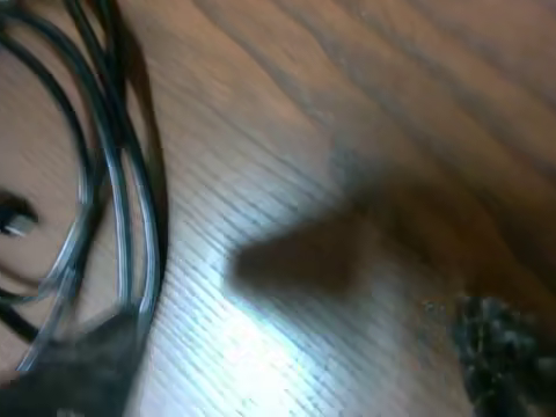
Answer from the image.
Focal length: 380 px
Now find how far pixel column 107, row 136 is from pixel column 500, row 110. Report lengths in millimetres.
115 millimetres
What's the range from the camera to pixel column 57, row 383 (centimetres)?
Depth: 6.4 centimetres.
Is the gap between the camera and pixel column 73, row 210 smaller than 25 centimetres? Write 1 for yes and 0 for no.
1
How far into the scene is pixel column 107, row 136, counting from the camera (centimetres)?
Roughly 12.5 centimetres.
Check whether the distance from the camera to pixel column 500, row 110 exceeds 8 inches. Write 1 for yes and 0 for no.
0
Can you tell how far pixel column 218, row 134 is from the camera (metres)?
It's 0.115 metres away.
